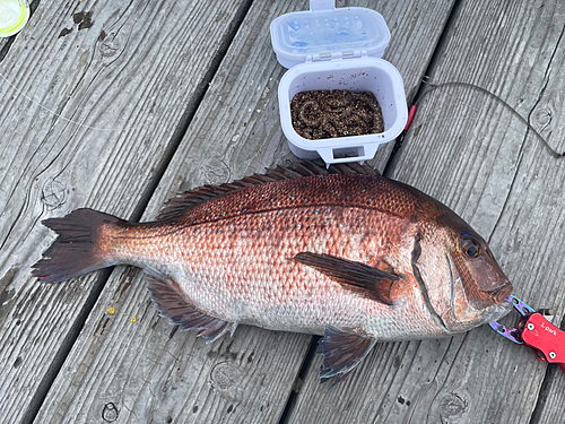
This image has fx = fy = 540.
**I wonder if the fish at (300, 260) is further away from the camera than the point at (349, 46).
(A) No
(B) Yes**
A

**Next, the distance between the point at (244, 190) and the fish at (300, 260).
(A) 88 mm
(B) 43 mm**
A

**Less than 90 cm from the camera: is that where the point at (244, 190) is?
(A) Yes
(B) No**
A

